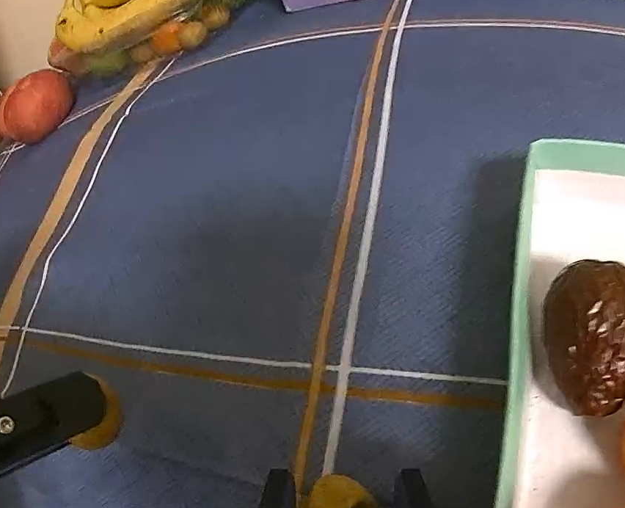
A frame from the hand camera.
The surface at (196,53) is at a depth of 34.8 centimeters.
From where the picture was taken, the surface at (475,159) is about 17.8 centimeters away.
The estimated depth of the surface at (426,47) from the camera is 23.8 centimeters.
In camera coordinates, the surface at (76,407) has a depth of 11.9 centimeters.
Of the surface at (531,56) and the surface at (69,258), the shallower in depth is the surface at (531,56).
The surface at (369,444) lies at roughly 13.0 centimeters from the camera.
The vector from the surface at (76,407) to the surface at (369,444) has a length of 9.3 centimeters.
